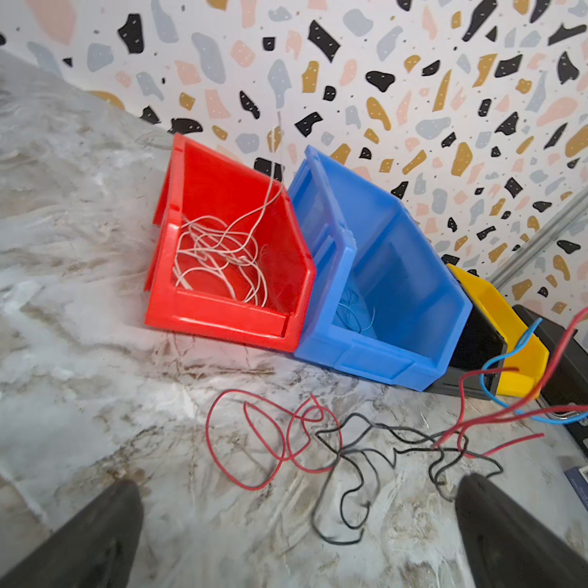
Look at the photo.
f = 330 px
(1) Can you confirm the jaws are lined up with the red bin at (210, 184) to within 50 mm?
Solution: nope
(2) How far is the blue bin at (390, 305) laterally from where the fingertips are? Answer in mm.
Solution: right by 111
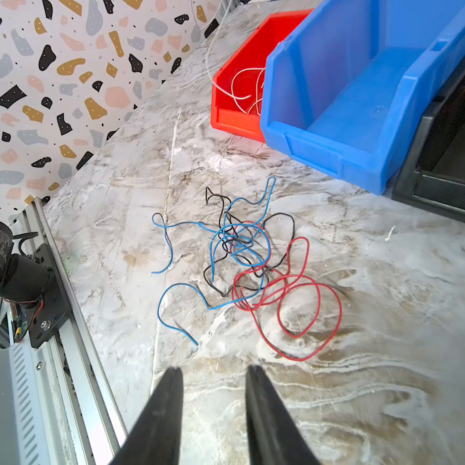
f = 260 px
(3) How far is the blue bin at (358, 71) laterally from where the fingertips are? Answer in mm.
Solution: right by 196
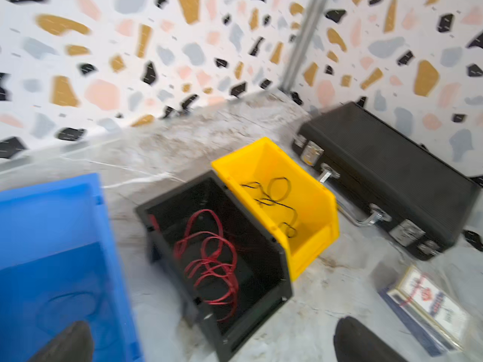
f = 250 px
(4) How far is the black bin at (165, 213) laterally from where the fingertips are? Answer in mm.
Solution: left by 61
